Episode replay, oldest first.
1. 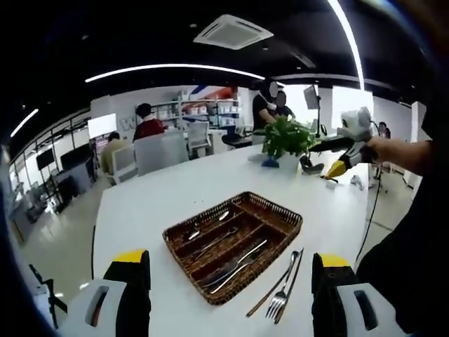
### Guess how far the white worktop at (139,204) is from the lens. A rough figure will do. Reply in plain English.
Maybe 59 cm.

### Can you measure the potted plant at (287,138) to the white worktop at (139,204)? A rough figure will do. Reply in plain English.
82 cm or so.

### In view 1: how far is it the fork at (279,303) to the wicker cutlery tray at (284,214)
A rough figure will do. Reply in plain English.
They're about 29 cm apart.

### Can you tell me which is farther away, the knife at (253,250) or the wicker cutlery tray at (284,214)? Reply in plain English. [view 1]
It would be the wicker cutlery tray.

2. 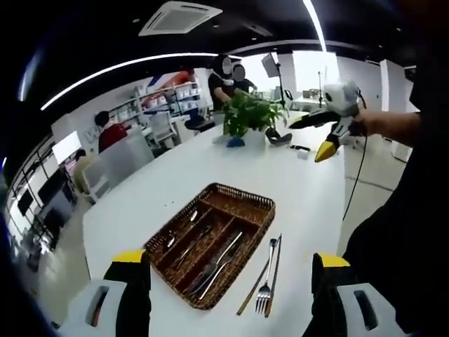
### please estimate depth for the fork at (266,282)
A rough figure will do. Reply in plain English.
28 cm from the camera.

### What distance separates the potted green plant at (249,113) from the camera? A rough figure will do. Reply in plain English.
The camera is 68 cm from the potted green plant at (249,113).

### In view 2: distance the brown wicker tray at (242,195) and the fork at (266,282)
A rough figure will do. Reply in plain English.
About 28 cm.

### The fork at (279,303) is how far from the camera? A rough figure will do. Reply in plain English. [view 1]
Roughly 22 cm.

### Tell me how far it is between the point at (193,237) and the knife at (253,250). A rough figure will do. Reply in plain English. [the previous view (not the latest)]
roughly 18 cm

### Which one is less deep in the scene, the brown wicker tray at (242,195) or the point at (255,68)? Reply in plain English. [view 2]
Looks like the brown wicker tray at (242,195).

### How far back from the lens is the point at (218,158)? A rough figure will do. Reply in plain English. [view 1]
114 cm from the camera.

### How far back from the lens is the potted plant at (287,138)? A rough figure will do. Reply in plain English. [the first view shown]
Its depth is about 73 cm.

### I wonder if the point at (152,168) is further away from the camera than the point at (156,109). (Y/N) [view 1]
N

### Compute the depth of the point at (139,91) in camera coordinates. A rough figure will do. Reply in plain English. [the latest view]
Looks like 315 cm.

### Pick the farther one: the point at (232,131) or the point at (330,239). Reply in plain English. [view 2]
That's the point at (232,131).

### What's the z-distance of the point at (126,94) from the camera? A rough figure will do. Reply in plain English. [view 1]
307 cm or so.

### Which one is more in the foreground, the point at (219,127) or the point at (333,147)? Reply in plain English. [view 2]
The point at (333,147) is closer to the camera.

